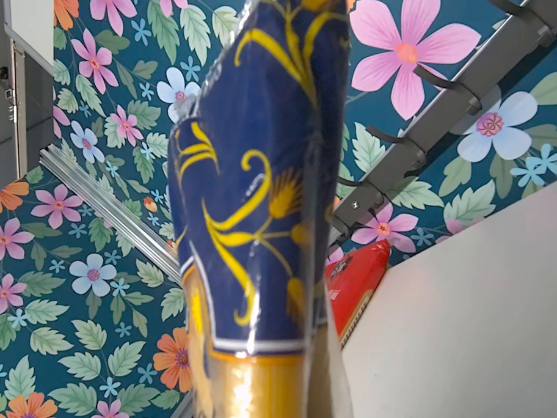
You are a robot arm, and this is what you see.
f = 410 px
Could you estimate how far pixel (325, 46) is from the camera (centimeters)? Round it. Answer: Approximately 8 cm.
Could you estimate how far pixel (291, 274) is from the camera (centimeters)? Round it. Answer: Approximately 7 cm.
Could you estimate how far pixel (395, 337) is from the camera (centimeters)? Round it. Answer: Approximately 27 cm.
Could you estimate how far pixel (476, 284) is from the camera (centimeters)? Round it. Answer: Approximately 23 cm.
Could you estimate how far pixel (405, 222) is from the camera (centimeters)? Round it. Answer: Approximately 57 cm.
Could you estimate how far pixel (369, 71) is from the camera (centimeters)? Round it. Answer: Approximately 48 cm.
